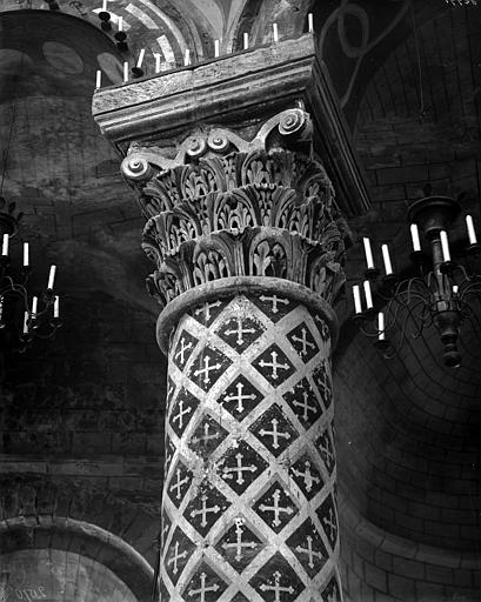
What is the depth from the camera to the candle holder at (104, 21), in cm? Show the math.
Edges: (103, 10), (106, 31)
True size across the view ~ 12.2 cm
Size in pixels = sqrt((106 - 103)**2 + (31 - 10)**2) = 21 px
Focal length ~ 1170 px
Depth = focal length * true size / size in pixels = 1170 * 12.2 / 21 = 679.7 cm
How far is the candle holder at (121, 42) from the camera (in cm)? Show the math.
Edges: (120, 30), (123, 52)
True size across the view ~ 12.4 cm
Size in pixels = sqrt((123 - 120)**2 + (52 - 30)**2) = 22 px
Depth = focal length * true size / size in pixels = 1170 * 12.4 / 22 = 659.5 cm
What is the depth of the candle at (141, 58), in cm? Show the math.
Edges: (143, 48), (138, 68)
True size across the view ~ 11.4 cm
Size in pixels = sqrt((143 - 138)**2 + (68 - 48)**2) = 21 px
Depth = focal length * true size / size in pixels = 1170 * 11.4 / 21 = 635.1 cm
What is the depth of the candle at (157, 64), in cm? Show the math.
Edges: (157, 53), (158, 73)
True size across the view ~ 11.1 cm
Size in pixels = sqrt((158 - 157)**2 + (73 - 53)**2) = 20 px
Depth = focal length * true size / size in pixels = 1170 * 11.1 / 20 = 649.4 cm
